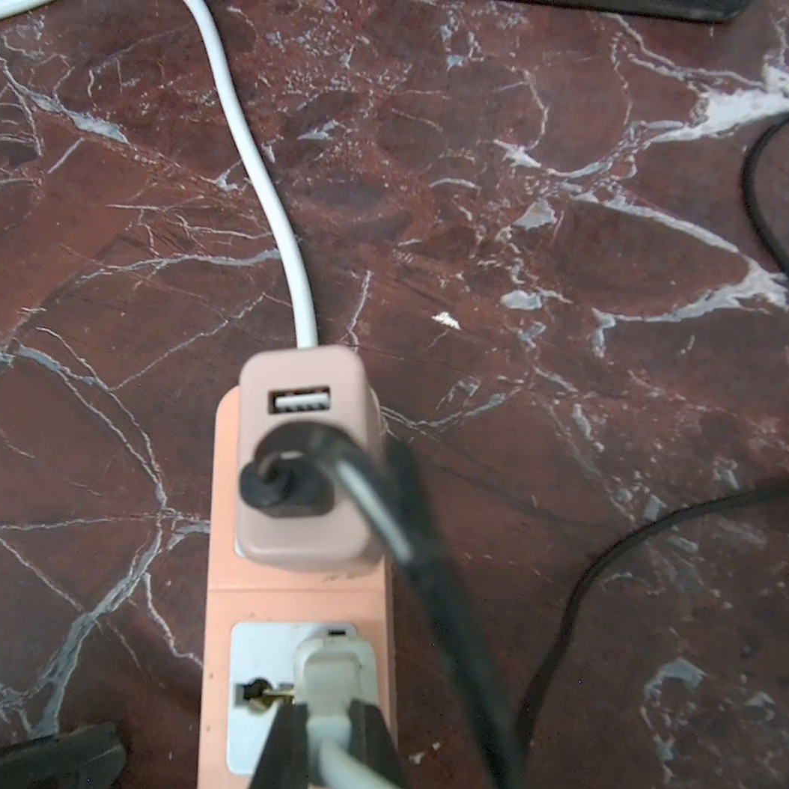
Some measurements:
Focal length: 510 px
**Is the arm lined up on the salmon-orange power strip at (218,622), give or take 2in? (yes/no)**
Yes.

**Tell me whether the jaws would still fall short of the salmon-orange power strip at (218,622) once pushed 0.7in along their axis. (yes/no)**
Yes.

